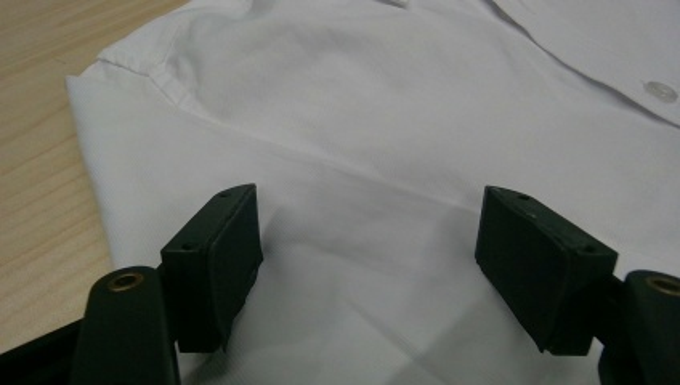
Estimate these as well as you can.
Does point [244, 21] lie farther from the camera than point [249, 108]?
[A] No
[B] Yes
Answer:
[B] Yes
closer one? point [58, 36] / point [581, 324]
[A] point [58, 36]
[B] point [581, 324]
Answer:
[B] point [581, 324]
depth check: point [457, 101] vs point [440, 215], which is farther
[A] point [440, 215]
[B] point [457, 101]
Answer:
[B] point [457, 101]
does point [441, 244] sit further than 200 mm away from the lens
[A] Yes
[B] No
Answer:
[B] No
